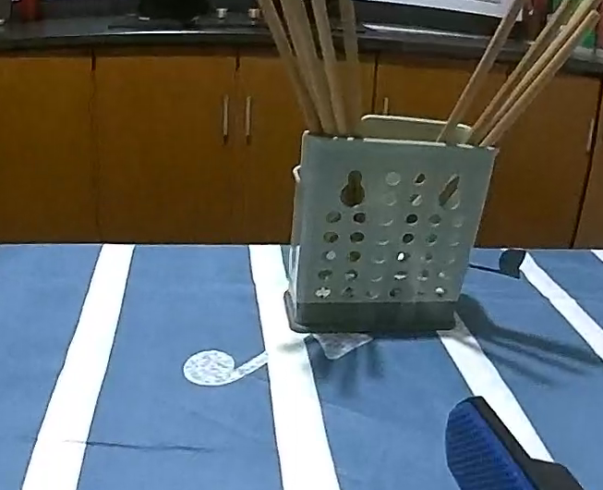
Input: Need to know the nearer one: point x=13, y=470 or point x=367, y=39.
Output: point x=13, y=470
Input: depth check: point x=586, y=97 vs point x=234, y=55, which is farther
Output: point x=586, y=97
Input: Could you figure out which of point x=489, y=354 and point x=585, y=261 is farther away?
Output: point x=585, y=261
Input: Say the depth of point x=208, y=239. (in meters) Digits only.
Output: 1.62
Input: How far from point x=208, y=239 is point x=586, y=97, in meters? Digits only.
Output: 1.29
Input: what's the real distance point x=234, y=55 to point x=367, y=39
(in meters) Digits only.
Output: 0.36
Input: Quick check: how far is point x=489, y=354 from point x=13, y=470, in meters? Digits only.
Output: 0.32
